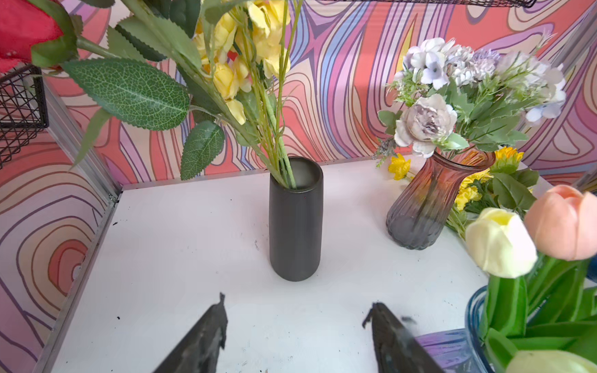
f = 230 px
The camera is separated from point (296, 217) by 305 millimeters.
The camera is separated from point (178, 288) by 404 millimeters.
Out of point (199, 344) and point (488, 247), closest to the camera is point (199, 344).
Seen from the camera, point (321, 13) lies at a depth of 454 millimeters.
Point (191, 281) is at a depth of 414 millimeters.
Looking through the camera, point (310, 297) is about 402 millimeters away.
